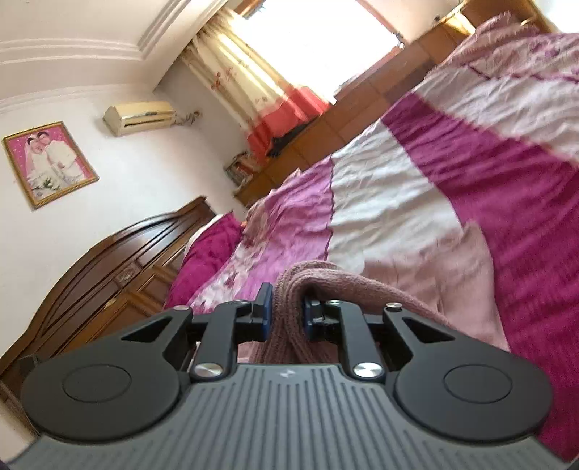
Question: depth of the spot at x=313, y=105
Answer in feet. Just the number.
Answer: 7.7

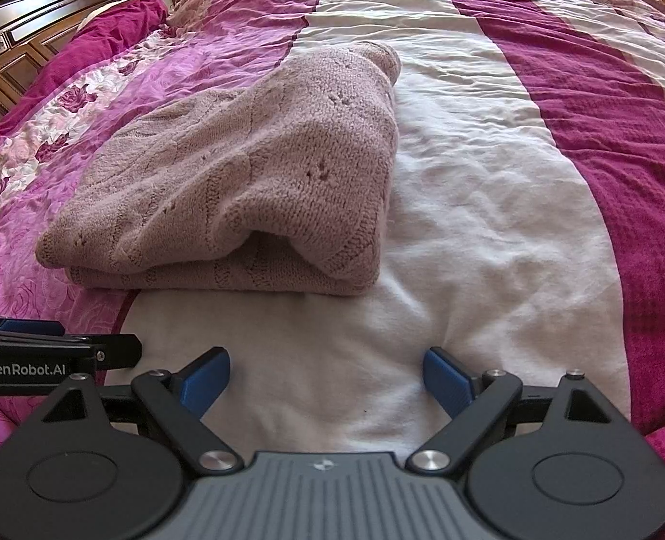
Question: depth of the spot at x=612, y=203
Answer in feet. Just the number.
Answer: 0.5

